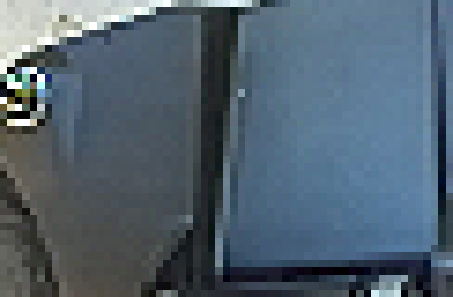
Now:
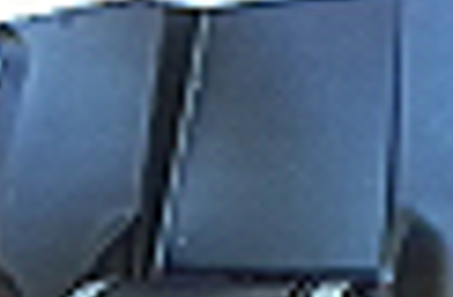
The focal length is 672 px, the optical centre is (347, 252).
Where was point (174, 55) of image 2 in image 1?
[215, 58]
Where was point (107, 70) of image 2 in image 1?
[152, 81]
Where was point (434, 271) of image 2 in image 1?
out of view
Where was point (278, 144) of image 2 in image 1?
[324, 138]
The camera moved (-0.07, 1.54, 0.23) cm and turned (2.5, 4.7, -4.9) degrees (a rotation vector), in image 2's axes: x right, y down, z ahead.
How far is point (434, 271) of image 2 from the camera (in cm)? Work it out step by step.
In image 1: out of view, so can't triangulate
Depth ≈ 41.3 cm
